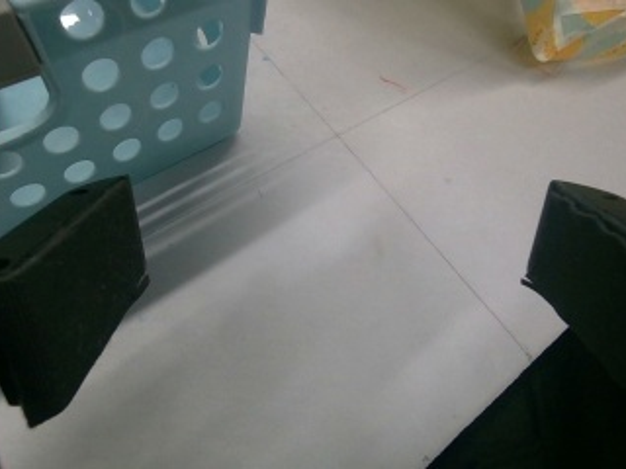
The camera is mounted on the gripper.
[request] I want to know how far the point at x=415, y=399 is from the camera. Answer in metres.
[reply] About 0.132 metres.
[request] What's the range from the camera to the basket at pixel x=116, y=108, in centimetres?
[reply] About 11.2 centimetres.
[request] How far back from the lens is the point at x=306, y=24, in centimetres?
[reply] About 20.2 centimetres.
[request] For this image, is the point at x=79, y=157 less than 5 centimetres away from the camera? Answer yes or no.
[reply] No.
